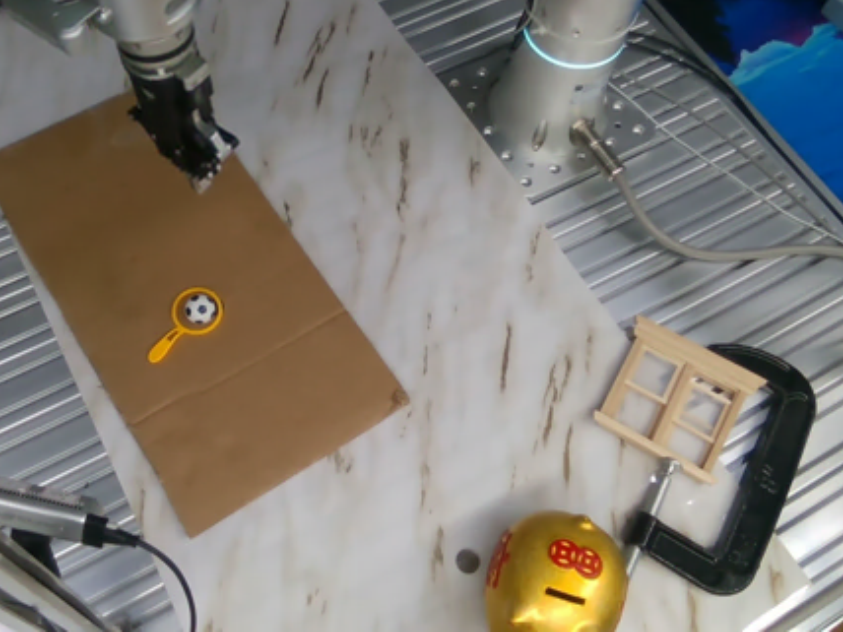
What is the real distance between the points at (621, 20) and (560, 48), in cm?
7.4
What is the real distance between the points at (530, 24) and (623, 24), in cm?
10.7
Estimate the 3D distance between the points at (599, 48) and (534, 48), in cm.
7.8
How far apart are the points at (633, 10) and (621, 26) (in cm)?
2.1
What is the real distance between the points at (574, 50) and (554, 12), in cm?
5.4
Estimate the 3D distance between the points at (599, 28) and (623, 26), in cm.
3.4
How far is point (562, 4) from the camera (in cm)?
101.0
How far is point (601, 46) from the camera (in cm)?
104.8
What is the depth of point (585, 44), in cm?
104.2
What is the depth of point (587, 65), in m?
1.074
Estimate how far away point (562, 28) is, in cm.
103.4
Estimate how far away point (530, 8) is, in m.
1.071
